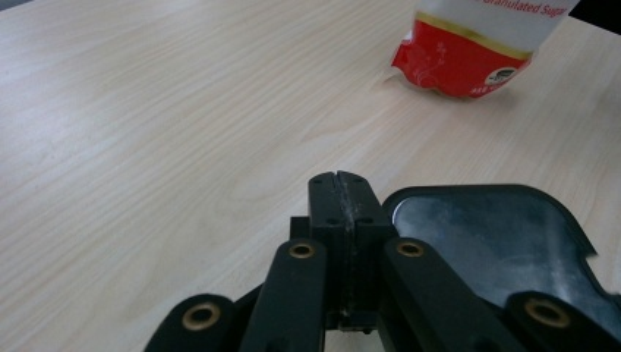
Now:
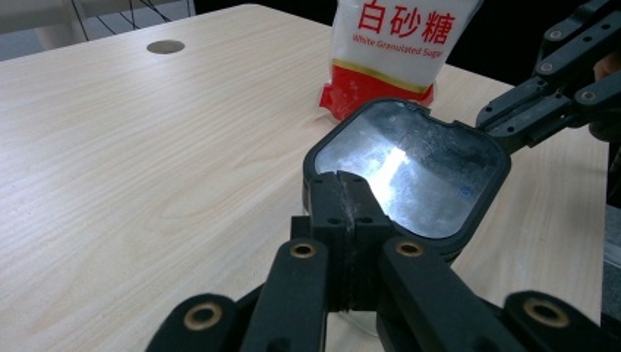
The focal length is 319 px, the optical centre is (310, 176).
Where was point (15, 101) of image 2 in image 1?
[61, 53]
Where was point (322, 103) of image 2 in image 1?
[395, 62]
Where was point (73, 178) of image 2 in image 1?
[136, 149]
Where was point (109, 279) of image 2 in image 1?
[189, 268]
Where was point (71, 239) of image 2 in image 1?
[145, 222]
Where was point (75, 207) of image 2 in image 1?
[143, 184]
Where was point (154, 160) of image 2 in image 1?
[215, 130]
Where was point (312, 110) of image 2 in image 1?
[381, 68]
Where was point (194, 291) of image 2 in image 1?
hidden
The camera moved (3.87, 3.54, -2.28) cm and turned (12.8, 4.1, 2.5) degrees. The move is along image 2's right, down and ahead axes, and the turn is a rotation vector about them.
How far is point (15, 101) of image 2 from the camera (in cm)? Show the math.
In image 1: (61, 53)
Lens distortion: small
With the camera's turn undone = (61, 53) rotated by (-12.8, -4.1, -2.5) degrees = (34, 136)
Parallax in y = 136 − 101 = 35 px
Pixels from centre = 136 − 176 = -40 px
Depth = (focal length × move down − pixels from centre × move ahead) / parallax = (319 × 3.54 − (-40) × (-2.28)) / 35 = (1129.26 − 91.2) / 35 = 1038.06 / 35 = 29.7 cm
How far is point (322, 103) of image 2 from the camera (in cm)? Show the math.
In image 1: (395, 62)
Lens distortion: small
With the camera's turn undone = (395, 62) rotated by (-12.8, -4.1, -2.5) degrees = (364, 136)
Parallax in x = 364 − 322 = 42 px
Pixels from centre = 364 − 310 = 54 px
Depth = (focal length × move right − pixels from centre × move ahead) / parallax = (319 × 3.87 − 54 × (-2.28)) / 42 = (1234.53 − (-123.12)) / 42 = 1357.65 / 42 = 32.3 cm
